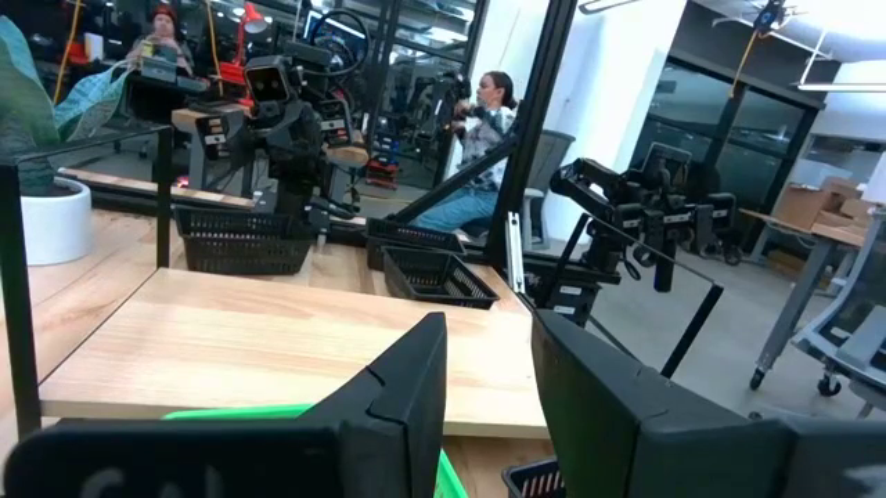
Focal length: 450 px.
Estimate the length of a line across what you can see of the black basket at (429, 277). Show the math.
Real size ≈ 13.5 cm
Edge pixels: (385, 271), (484, 283)
Size in the image = √((484 − 385)² + (283 − 271)²) = 100 px
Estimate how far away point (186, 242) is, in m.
0.542
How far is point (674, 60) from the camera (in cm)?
358.6
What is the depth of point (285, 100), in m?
0.558
